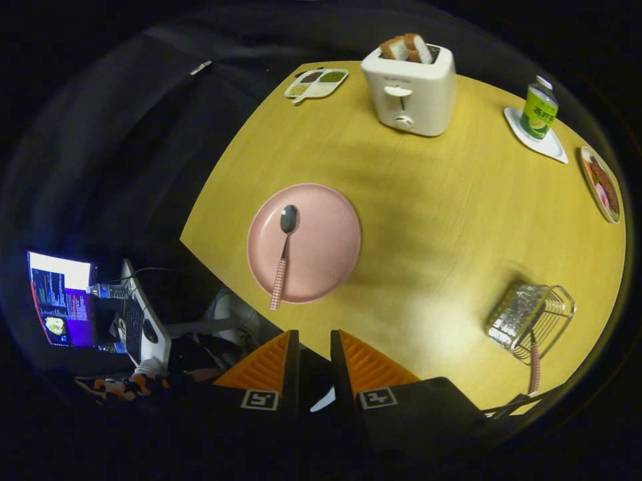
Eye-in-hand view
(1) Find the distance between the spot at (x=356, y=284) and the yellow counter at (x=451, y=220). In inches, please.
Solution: 6.9
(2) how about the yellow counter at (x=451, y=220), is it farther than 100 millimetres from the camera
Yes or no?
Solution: yes
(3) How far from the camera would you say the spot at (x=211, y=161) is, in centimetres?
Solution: 78.7
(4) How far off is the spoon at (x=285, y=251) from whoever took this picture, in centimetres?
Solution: 36.3
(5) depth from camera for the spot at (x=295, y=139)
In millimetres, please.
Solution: 422
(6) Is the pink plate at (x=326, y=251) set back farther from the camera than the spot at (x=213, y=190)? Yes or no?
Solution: no
